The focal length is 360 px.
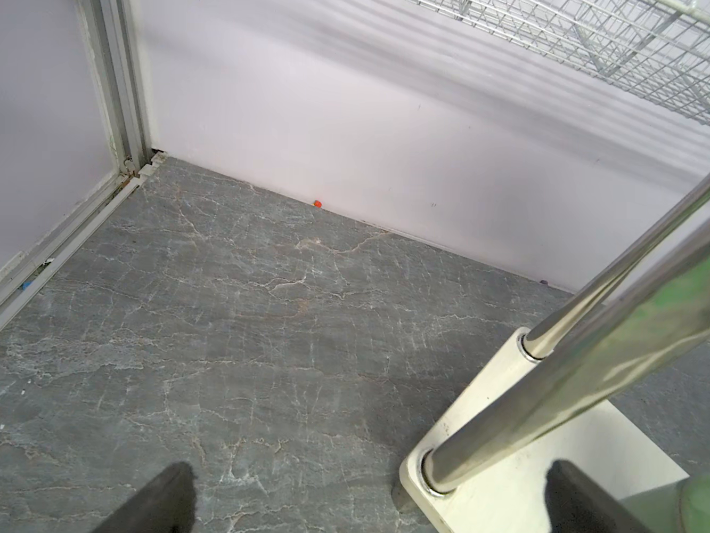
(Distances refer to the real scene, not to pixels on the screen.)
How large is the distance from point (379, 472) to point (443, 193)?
0.323m

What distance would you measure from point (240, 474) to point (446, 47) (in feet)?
1.359

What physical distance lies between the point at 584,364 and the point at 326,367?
0.799 ft

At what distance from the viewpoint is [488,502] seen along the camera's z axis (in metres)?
0.237

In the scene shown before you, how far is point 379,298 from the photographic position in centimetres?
41.3

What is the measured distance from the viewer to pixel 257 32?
1.268 ft

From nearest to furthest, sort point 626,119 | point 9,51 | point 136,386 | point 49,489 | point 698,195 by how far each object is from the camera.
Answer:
point 698,195 < point 49,489 < point 136,386 < point 9,51 < point 626,119

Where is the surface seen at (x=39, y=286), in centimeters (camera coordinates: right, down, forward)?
(-27.6, 1.7, 31.8)

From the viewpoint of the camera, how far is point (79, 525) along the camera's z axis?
0.226 meters

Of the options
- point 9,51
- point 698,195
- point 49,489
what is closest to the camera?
point 698,195

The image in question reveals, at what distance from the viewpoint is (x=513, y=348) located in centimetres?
33.1

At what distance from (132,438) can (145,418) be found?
0.59 inches

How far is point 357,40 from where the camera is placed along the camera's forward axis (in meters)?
0.380

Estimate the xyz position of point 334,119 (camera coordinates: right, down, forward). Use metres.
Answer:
(-0.024, -0.164, 0.433)

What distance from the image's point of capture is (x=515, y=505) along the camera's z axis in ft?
0.792

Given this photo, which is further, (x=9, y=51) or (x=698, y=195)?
(x=9, y=51)

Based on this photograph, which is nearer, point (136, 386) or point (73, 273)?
point (136, 386)

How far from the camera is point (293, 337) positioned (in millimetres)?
353

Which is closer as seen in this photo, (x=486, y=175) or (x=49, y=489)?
(x=49, y=489)

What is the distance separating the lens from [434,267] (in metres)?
0.474

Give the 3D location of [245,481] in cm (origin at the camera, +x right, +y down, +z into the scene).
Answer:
(-8.2, 15.1, 26.5)

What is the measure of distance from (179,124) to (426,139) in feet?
1.012

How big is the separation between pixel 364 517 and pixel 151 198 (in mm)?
378
